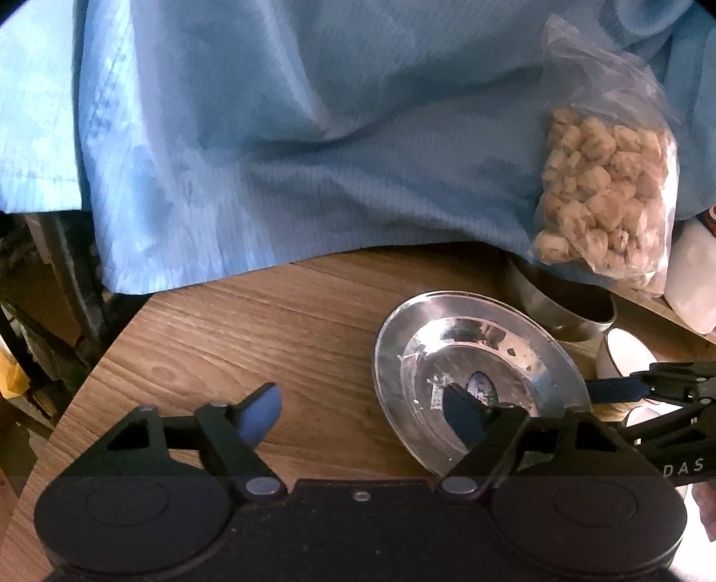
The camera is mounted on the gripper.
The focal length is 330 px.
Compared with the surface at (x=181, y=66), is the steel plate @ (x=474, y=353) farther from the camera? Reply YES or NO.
YES
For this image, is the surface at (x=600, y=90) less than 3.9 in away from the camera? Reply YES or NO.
NO
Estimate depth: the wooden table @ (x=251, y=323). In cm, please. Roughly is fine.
approx. 20 cm
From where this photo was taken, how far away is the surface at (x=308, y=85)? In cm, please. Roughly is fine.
approx. 20 cm
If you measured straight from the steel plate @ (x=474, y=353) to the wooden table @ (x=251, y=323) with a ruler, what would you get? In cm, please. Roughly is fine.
approx. 15 cm
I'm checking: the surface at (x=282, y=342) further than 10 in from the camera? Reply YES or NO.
NO
